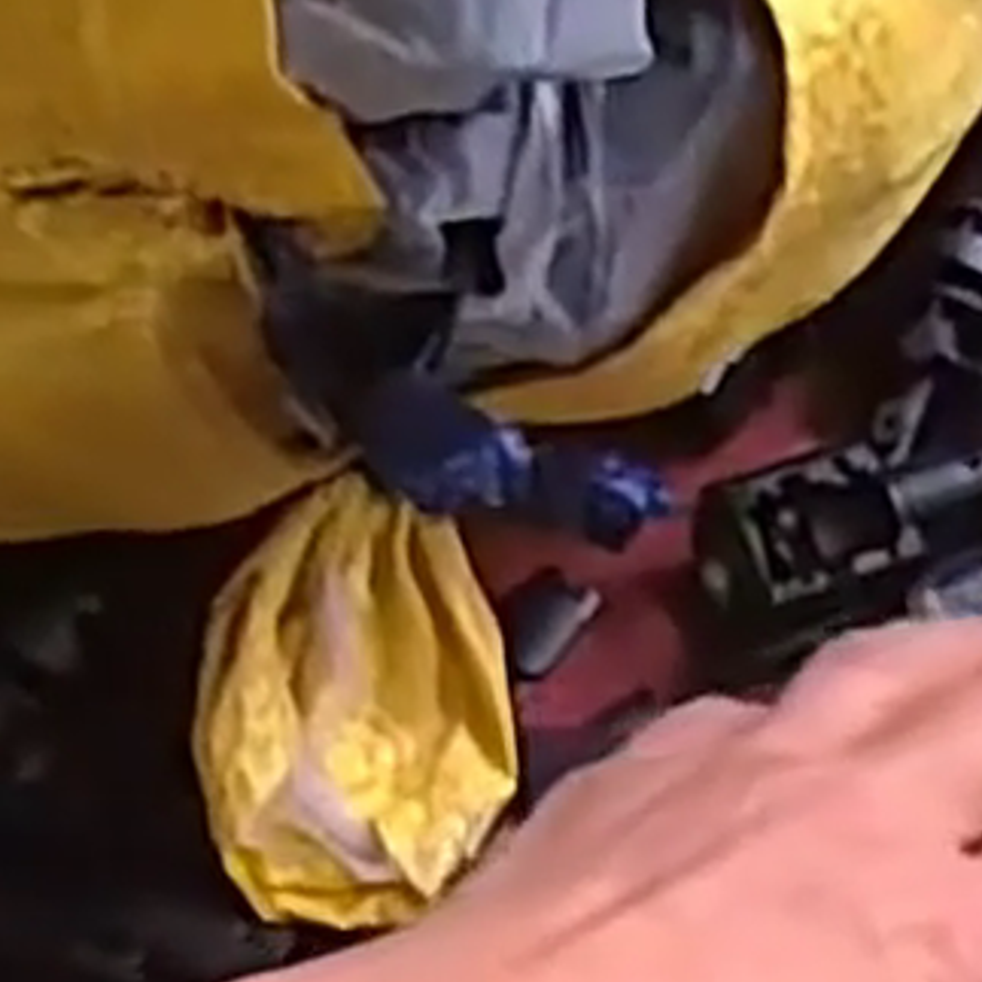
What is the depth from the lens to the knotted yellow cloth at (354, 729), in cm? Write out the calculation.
Edge pixels: (354, 474), (354, 930)
Actual size parallel to the image plane ~ 7.0 cm
Size in the image = 930 - 474 = 456 px
Focal length ~ 2240 px
Distance = focal length * actual size / size in the image = 2240 * 7.0 / 456 = 34.4 cm
